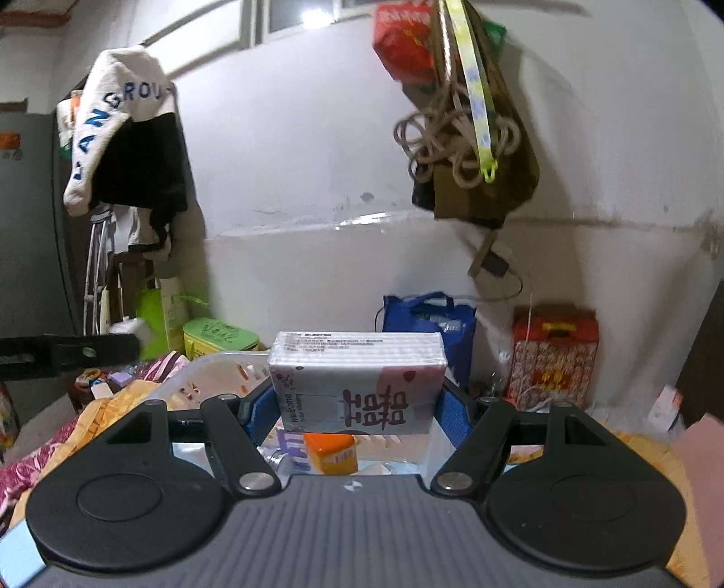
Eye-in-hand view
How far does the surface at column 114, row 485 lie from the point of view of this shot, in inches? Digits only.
1.7

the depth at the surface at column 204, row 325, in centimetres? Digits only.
115.2

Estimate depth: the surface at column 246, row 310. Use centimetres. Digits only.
116.3

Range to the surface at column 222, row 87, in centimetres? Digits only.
96.4

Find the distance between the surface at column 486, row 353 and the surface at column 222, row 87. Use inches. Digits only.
50.0

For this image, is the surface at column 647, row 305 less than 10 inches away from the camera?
no

